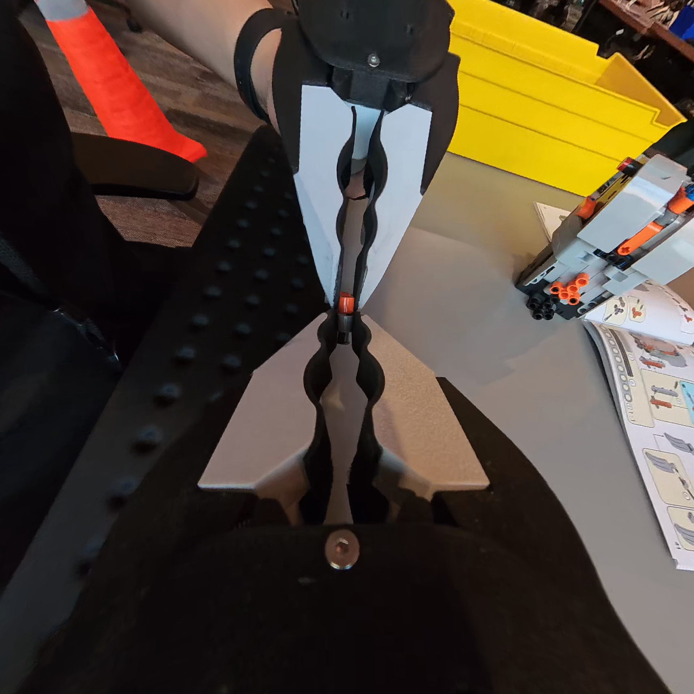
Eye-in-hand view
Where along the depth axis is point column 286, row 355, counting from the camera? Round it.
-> 4 in
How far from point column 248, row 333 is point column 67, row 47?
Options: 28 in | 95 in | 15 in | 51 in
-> 51 in
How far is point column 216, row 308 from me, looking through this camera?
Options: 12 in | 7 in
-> 7 in
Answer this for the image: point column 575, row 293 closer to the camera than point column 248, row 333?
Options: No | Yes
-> No
